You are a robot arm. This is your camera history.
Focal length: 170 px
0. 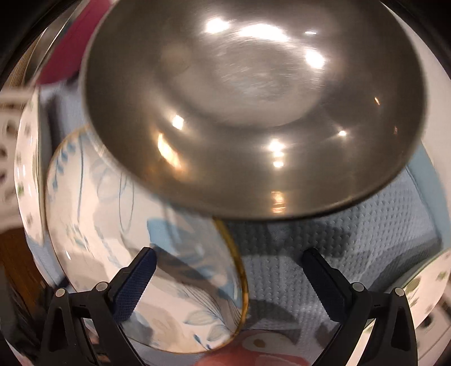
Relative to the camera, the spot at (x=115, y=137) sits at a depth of 0.075 metres.
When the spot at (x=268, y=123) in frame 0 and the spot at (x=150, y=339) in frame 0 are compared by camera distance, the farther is the spot at (x=150, y=339) in frame 0.
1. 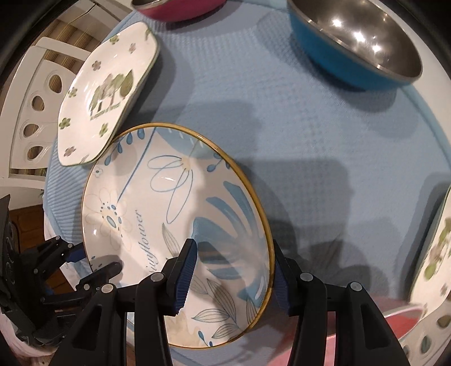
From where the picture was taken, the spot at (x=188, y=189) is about 0.110 metres away.
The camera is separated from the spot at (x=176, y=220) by 0.118 metres.
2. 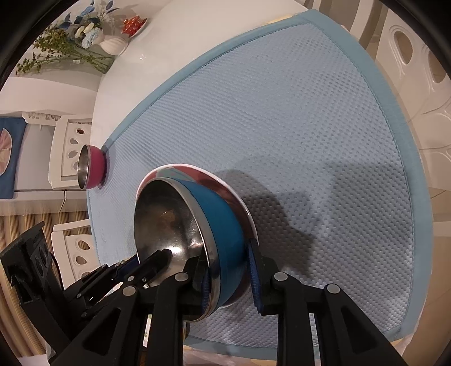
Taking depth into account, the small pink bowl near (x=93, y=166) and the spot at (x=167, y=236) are 0.271 metres apart.
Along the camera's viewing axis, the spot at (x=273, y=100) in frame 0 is 0.078 metres out.
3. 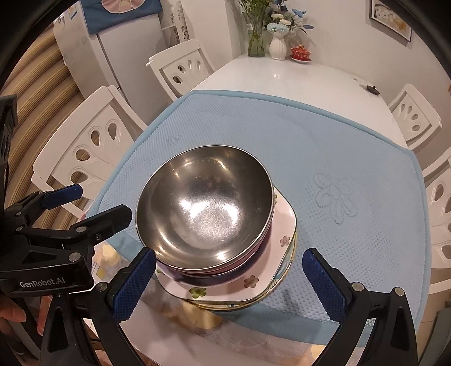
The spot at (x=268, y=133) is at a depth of 0.291 metres.
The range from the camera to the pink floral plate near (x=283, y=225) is 0.166 metres.
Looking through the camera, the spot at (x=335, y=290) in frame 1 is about 0.065 metres away.
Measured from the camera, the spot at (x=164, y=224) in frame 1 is 0.122 metres away.
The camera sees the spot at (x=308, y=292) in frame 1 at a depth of 0.061 metres.
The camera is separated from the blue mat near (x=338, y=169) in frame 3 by 0.238 metres.
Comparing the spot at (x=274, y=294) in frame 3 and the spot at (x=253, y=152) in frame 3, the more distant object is the spot at (x=253, y=152) in frame 3.
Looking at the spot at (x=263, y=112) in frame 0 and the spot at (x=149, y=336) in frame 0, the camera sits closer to the spot at (x=263, y=112) in frame 0.
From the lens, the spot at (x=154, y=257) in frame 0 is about 0.101 metres away.
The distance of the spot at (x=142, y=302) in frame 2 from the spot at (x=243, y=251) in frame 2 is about 0.074 metres.
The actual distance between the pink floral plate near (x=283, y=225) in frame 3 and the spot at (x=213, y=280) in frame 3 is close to 0.085 metres.
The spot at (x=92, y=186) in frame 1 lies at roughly 0.144 metres from the camera.
